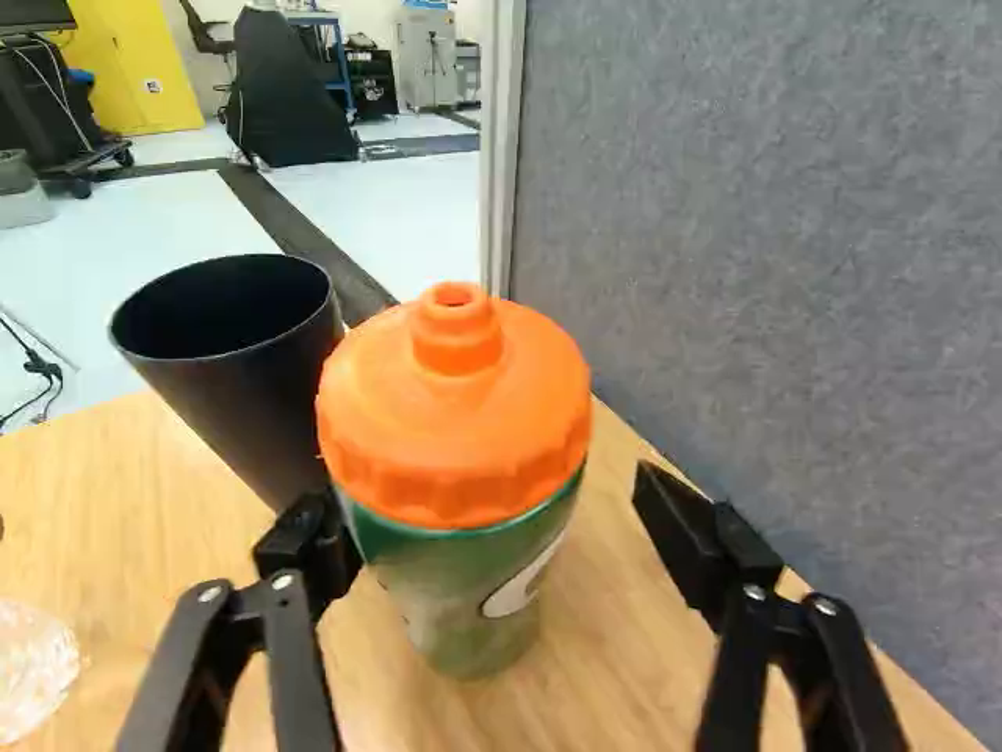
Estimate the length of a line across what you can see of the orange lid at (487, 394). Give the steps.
Real span ~ 6.8 cm
Edge pixels: (330, 473), (578, 349)
Span in pixels = sqrt((578 - 330)**2 + (473 - 349)**2) = 277 px
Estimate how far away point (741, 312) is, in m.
0.257
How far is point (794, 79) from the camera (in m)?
0.190
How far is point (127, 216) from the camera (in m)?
2.353
